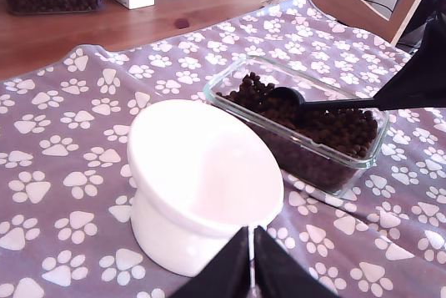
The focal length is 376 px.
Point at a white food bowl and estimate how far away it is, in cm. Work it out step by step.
Location: (204, 176)
Edges: (129, 219), (254, 132)
Apparent size = √((254 − 129)² + (219 − 132)²) = 152 px
Physical size ≈ 13.2 cm
Depth = focal length × physical size / apparent size = 376 × 13.2 / 152 = 32.7 cm
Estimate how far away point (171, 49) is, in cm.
56.0
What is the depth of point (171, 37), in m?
0.59
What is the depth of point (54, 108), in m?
0.41
